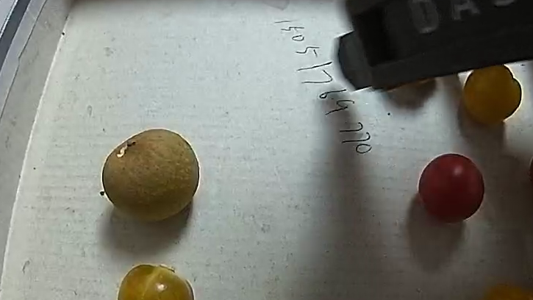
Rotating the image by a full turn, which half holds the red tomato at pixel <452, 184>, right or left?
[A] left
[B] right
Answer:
[B] right
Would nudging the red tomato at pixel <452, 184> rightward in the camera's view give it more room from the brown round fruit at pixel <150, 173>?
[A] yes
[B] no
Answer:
[A] yes
